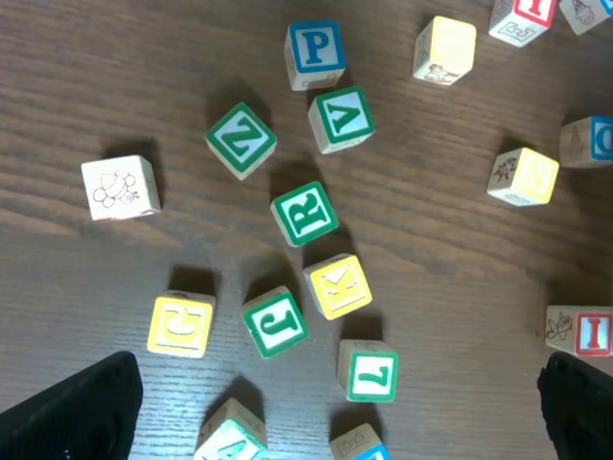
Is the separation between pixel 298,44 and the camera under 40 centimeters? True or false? True
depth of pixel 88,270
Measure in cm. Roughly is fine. 25 centimeters
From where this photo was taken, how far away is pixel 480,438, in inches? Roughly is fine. 11 inches
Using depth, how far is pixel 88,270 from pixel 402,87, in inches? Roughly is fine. 9 inches
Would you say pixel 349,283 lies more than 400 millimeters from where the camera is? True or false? False
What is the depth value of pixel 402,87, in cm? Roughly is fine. 28 centimeters
